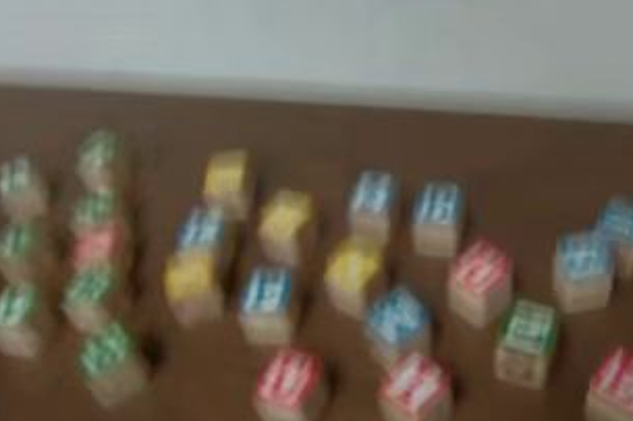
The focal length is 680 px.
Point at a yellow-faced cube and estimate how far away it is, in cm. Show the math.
Location: (355, 270)
Endpoints: (326, 276), (384, 276)
Size in the image = 384 - 326 = 58 px
Real size ≈ 3.9 cm
Depth = focal length × real size / size in the image = 680 × 3.9 / 58 = 45.7 cm
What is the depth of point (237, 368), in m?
0.442
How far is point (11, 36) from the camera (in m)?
0.736
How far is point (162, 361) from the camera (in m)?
0.453
